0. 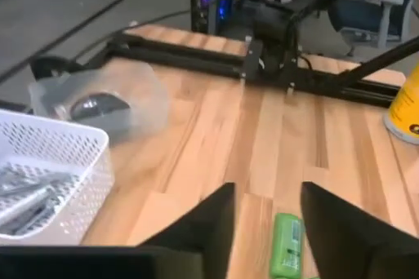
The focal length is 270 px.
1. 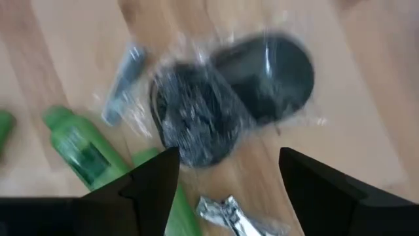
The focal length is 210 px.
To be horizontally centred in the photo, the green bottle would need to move right.
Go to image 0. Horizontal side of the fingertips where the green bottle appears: right
